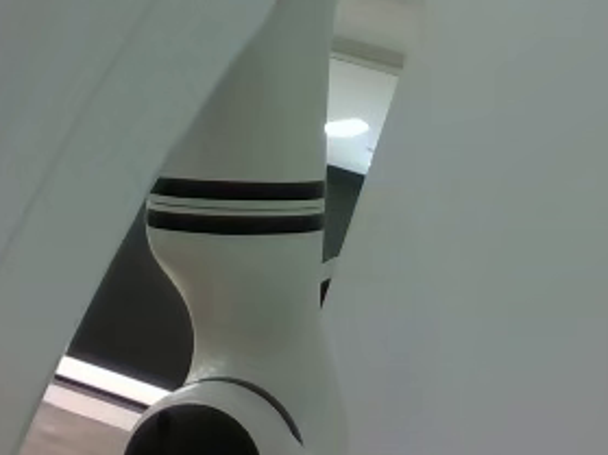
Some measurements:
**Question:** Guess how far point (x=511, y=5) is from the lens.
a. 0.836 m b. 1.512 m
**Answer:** a

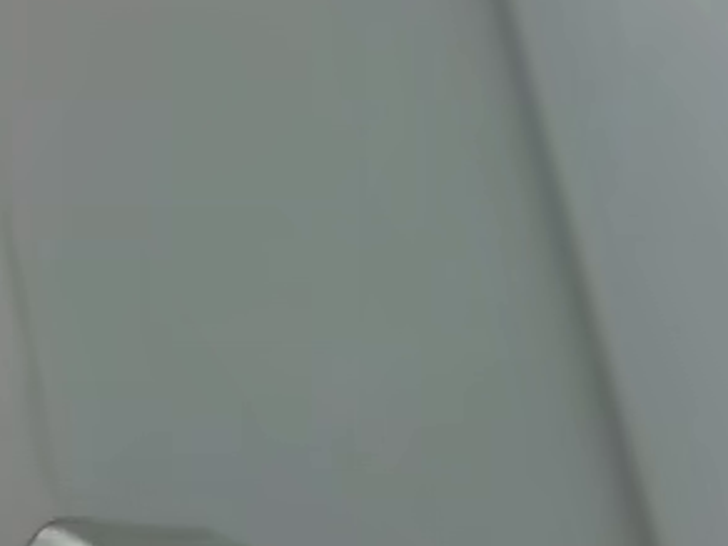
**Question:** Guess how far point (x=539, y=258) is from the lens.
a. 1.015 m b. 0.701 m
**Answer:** a

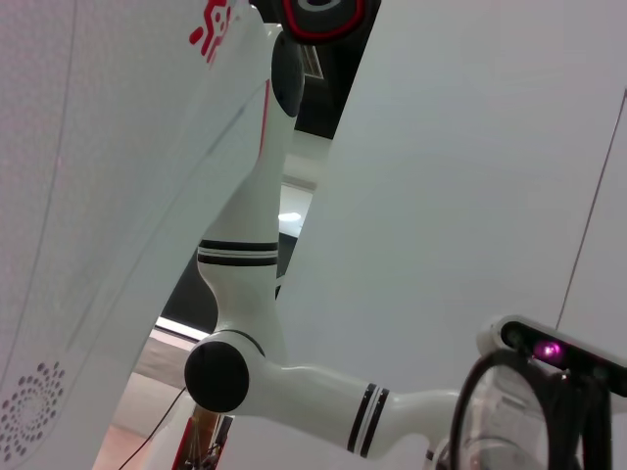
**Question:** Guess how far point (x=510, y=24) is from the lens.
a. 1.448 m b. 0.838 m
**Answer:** b

